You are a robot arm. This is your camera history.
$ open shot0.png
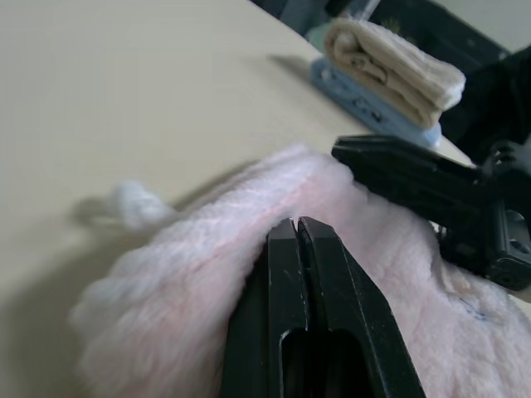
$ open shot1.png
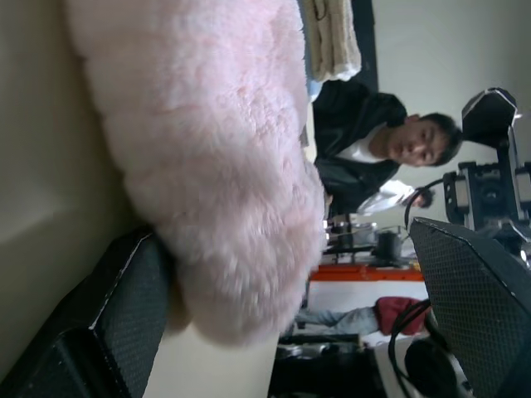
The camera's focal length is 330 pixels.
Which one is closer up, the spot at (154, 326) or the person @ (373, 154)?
the spot at (154, 326)

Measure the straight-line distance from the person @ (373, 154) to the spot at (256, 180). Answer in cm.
approximately 99.9 centimetres

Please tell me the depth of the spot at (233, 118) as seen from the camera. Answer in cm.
approximately 7.2 centimetres

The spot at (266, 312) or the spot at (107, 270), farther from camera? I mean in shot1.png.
the spot at (266, 312)

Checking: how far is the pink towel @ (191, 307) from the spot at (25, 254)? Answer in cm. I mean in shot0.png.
approximately 5.6 centimetres

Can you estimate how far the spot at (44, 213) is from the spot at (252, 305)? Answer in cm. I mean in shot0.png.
approximately 7.5 centimetres

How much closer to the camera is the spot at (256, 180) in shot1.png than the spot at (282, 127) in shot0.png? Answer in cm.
16.8 centimetres

